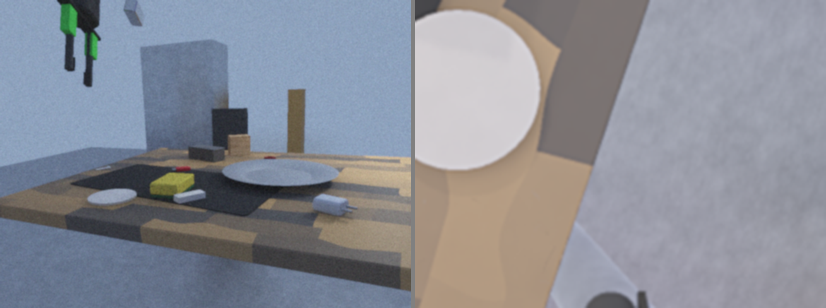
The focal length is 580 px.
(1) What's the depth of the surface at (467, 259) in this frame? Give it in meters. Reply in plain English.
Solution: From the lens, the surface at (467, 259) is about 0.350 meters away.
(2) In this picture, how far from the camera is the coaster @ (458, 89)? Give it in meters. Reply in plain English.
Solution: The distance between the lens and the coaster @ (458, 89) is 0.316 meters.
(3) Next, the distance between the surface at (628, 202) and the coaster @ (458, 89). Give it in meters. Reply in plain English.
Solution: Measured point to point, the surface at (628, 202) and the coaster @ (458, 89) are 0.991 meters apart.
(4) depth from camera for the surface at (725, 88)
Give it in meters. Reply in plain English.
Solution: Relative to the camera, the surface at (725, 88) sits at a depth of 1.317 meters.
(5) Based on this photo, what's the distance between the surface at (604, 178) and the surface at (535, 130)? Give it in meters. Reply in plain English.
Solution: As the crow flies, the surface at (604, 178) to the surface at (535, 130) is 0.908 meters.
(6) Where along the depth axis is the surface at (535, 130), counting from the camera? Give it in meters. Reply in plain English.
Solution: The surface at (535, 130) lies at roughly 0.347 meters from the camera.
